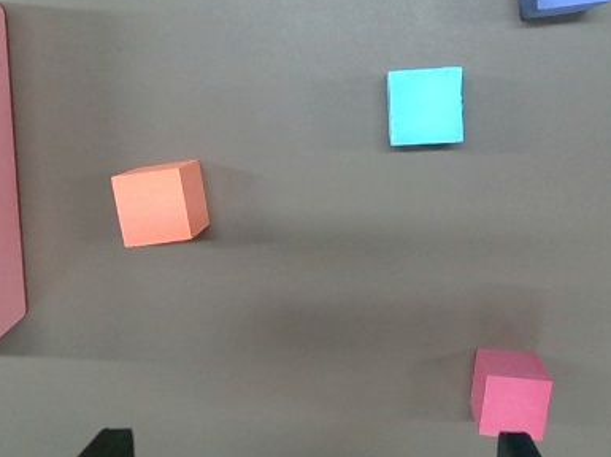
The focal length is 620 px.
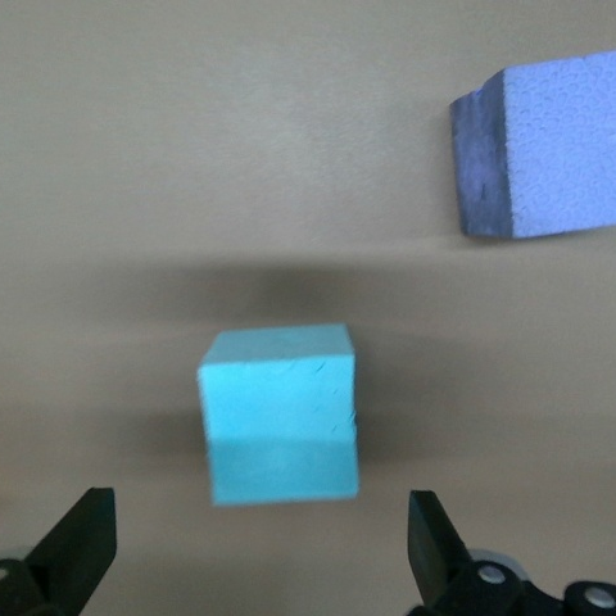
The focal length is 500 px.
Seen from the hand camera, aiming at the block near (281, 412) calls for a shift up.
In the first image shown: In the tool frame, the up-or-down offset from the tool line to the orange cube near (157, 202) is 0.040 meters up.
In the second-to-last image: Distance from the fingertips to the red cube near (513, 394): 0.416 meters.
